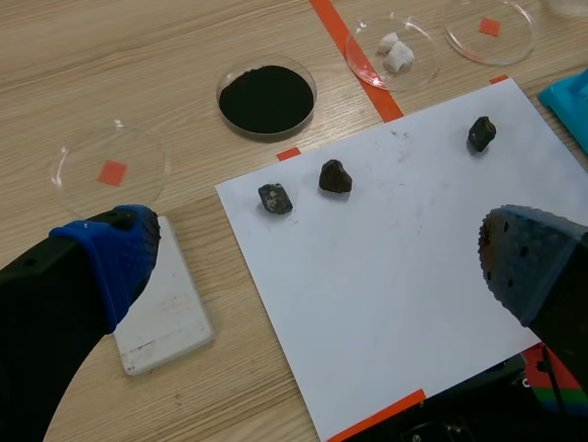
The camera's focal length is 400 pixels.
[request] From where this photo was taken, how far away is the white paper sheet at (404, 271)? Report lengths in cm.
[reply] 30.5
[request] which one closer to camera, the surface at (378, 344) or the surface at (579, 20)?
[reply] surface at (378, 344)
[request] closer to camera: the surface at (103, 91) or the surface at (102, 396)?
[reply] surface at (102, 396)
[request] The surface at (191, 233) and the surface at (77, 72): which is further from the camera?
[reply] surface at (77, 72)
